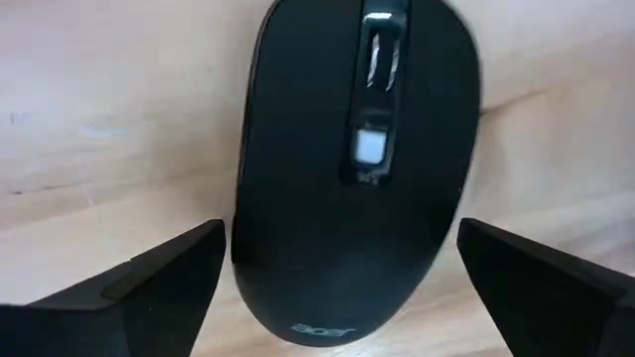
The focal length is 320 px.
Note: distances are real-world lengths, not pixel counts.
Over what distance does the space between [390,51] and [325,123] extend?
0.024 m

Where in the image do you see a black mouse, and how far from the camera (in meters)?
[359,160], 0.088 meters

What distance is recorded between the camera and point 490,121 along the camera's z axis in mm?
105

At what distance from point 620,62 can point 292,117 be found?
0.340ft

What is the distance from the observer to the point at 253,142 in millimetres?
83

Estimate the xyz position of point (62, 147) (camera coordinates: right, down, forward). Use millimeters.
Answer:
(-80, -10, 101)

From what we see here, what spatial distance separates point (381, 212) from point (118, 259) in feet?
0.311

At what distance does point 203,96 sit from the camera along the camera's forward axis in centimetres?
9.7

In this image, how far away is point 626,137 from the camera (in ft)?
0.348

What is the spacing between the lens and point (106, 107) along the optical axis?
97mm

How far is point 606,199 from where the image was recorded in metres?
0.114

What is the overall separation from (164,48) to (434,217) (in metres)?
0.094

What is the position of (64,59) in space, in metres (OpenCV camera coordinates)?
(-0.073, -0.035, 0.092)

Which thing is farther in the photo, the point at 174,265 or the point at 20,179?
the point at 20,179

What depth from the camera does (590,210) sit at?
0.116 m

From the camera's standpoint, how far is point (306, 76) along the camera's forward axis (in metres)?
0.080

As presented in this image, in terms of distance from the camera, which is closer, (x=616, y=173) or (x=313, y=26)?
(x=313, y=26)

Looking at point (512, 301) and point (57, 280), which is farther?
point (57, 280)
